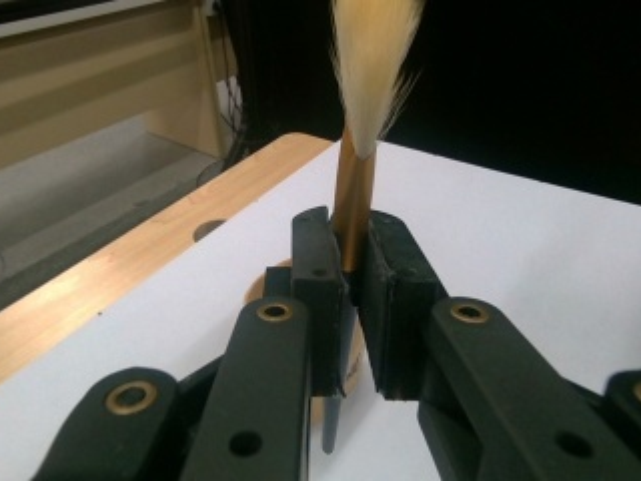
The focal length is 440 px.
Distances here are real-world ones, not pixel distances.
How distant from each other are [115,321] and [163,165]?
179.2cm

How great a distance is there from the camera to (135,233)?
472 mm

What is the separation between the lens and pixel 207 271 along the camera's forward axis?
391mm

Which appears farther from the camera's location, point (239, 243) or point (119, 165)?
point (119, 165)

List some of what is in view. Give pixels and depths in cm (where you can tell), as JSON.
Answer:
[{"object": "golden-brown handle", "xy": [355, 205], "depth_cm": 9.6}, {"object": "pale bristle tuft", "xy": [371, 69]}]

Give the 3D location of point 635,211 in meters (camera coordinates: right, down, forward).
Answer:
(0.320, -0.030, 0.454)

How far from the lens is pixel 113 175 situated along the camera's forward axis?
1923 millimetres

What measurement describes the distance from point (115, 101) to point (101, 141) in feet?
2.523

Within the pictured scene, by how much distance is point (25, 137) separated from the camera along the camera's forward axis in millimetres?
1319

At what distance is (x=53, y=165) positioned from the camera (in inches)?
79.07

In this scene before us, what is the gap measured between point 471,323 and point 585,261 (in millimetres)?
387

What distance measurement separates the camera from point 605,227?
433 mm

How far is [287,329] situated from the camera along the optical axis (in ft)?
0.229

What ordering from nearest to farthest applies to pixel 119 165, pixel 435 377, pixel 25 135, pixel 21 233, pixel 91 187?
pixel 435 377, pixel 25 135, pixel 21 233, pixel 91 187, pixel 119 165

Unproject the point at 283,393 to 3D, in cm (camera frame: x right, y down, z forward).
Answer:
(-0.5, 2.0, 5.6)

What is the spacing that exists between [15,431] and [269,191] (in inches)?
12.65

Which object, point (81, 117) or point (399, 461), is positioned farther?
point (81, 117)

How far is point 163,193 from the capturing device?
1811 mm
